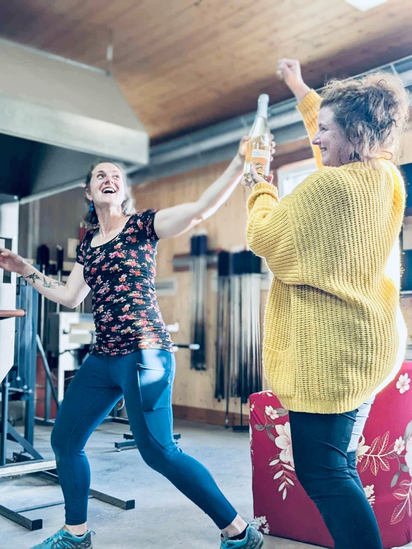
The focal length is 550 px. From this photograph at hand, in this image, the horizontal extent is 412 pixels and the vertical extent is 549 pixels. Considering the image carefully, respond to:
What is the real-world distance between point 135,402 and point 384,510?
1.05 meters

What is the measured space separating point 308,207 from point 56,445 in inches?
46.7

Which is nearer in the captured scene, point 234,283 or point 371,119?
point 371,119

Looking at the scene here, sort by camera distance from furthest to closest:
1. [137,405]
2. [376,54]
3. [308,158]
[308,158] → [376,54] → [137,405]

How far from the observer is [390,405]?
81.2 inches

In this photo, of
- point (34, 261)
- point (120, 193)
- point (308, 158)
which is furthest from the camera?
point (34, 261)

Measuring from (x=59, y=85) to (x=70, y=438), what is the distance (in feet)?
10.1

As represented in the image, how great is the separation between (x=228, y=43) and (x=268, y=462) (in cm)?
293

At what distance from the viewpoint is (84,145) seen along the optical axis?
4.12 meters

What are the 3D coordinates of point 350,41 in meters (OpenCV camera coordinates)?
(1.00, -1.61, 3.78)

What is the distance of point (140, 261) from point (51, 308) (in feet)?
15.1

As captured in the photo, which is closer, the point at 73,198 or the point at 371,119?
the point at 371,119

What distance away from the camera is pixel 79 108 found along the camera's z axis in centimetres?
413

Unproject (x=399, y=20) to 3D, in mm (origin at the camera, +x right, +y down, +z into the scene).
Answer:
(1240, -1632, 3512)

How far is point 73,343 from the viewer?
5.24 meters

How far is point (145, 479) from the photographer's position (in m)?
3.22

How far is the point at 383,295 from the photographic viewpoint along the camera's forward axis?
130 centimetres

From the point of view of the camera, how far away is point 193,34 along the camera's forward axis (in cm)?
378

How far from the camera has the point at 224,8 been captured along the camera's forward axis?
3467 millimetres

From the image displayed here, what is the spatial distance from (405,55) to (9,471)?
3713 mm

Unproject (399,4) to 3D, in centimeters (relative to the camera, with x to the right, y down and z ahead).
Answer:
(119, -166, 336)

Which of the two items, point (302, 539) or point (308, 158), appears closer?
point (302, 539)

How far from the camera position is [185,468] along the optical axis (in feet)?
5.62
